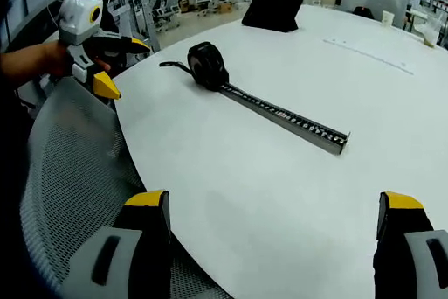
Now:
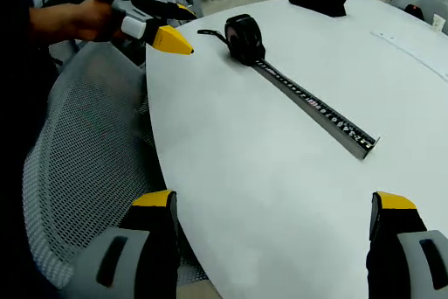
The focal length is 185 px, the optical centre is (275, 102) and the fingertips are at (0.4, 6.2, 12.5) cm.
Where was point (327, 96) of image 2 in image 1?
[295, 106]
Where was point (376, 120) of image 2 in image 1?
[343, 118]
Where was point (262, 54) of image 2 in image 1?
[226, 78]
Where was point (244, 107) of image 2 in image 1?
[219, 129]
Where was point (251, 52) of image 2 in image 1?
[215, 78]
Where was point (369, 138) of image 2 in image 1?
[341, 135]
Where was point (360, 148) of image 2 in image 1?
[334, 145]
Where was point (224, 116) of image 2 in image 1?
[201, 141]
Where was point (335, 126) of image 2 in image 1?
[307, 131]
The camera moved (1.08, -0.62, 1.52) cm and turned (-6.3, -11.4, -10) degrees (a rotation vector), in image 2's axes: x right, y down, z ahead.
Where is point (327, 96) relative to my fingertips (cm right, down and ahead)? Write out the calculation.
Match in image 1: (295, 106)
Lens distortion: small
With the camera's turn undone = (295, 106) rotated by (6.3, 11.4, 10) degrees = (334, 92)
Disparity in x = 334 - 327 = 7 px, too small to triangulate
Depth by eye ≈ 28.2 cm
Right of the camera ≈ 8.2 cm
Down from the camera ≈ -0.9 cm
From the fingertips = (right, down, depth) - fingertips = (8.2, -0.9, 28.2) - (0.4, 6.2, 12.5) = (7.8, -7.1, 15.7) cm
Is that point where the fingertips would close? no
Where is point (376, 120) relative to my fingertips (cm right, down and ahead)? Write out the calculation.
Match in image 1: (343, 118)
Lens distortion: too large to triangulate
Depth by eye ≈ 24.6 cm
Right of the camera ≈ 15.1 cm
Down from the camera ≈ 2.7 cm
From the fingertips = (right, down, depth) - fingertips = (15.1, 2.7, 24.6) - (0.4, 6.2, 12.5) = (14.7, -3.5, 12.1) cm
Is that point where the fingertips would close? no
